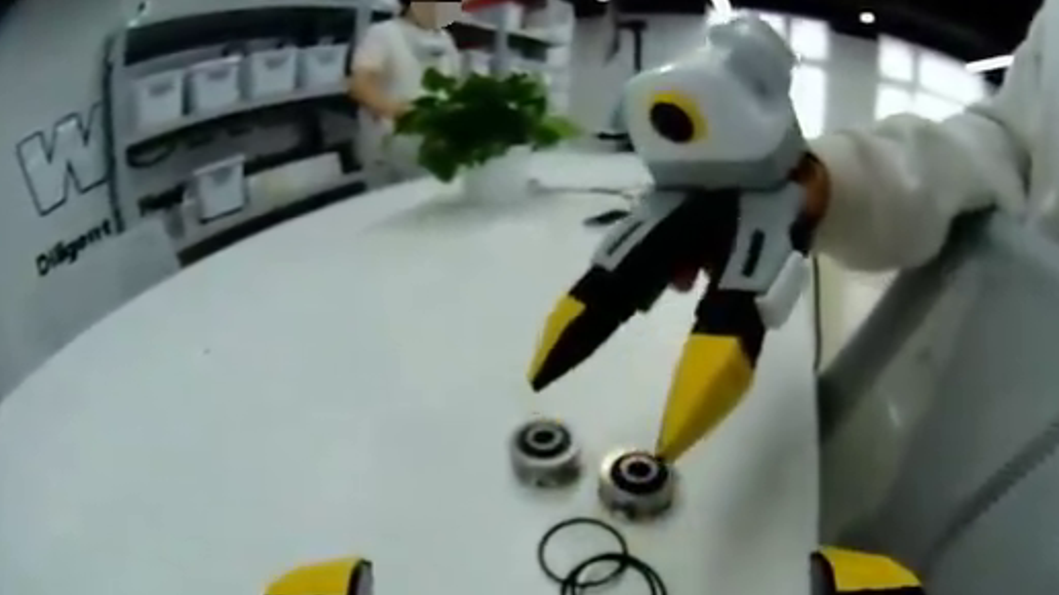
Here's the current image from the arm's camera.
the small metal wheel at (542, 450) width across: 0.036 metres
deeper object, the green plant at (475, 117) vs the small metal wheel at (542, 450): the green plant
